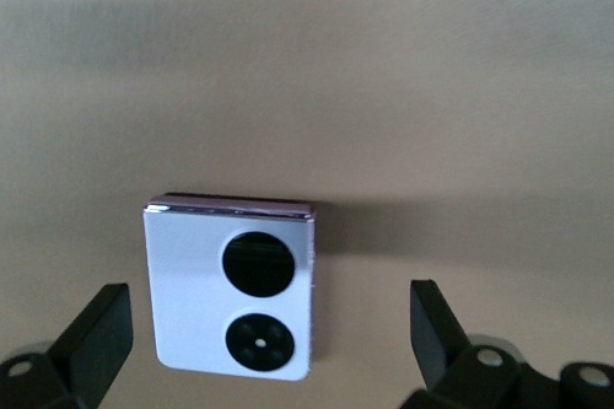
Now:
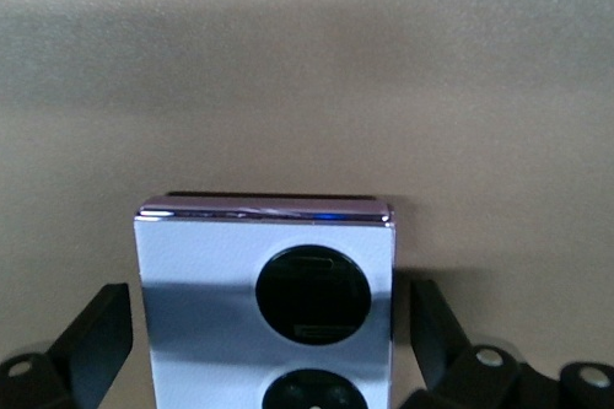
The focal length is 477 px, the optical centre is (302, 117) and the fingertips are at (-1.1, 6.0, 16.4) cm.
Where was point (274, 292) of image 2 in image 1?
[233, 261]
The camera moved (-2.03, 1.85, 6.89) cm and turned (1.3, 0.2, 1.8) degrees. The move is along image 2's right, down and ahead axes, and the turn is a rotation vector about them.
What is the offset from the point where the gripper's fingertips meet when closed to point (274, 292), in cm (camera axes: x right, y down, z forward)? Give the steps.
Same point in image 1: (233, 261)
Lens distortion: small
Corrected for the turn = (233, 261) rotated by (-1.3, -0.2, -1.8) degrees = (236, 275)
Disparity in x = 236 - 274 = -38 px
Pixels from centre = 236 - 302 = -66 px
Depth = (focal length · move right - pixels from centre · move ahead) / disparity = (477 · (-2.03) - (-66) · 6.89) / (-38) = (-968.31 - (-454.74)) / (-38) = -513.57 / (-38) = 13.5 cm
Right of the camera = (x - centre x) · depth / focal length = (274 - 302) · 13.5 / 477 = -0.8 cm
Down from the camera = (y - centre y) · depth / focal length = (292 - 117) · 13.5 / 477 = 5.0 cm
Offset = (right, down, depth) - fingertips = (-0.8, 5.0, 13.5) - (-1.1, 6.0, 16.4) = (0.3, -1.0, -2.9) cm
Would the fingertips close on that exact spot? maybe
